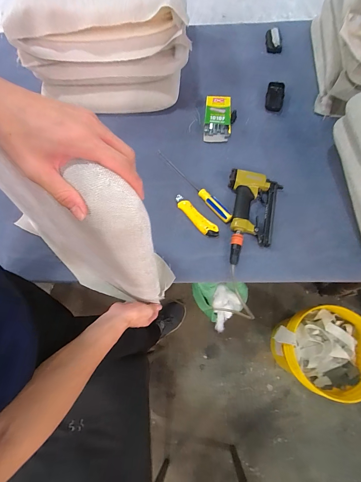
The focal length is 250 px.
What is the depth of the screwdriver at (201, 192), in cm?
66.9
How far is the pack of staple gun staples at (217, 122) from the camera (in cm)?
74.7
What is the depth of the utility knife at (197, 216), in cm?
64.1
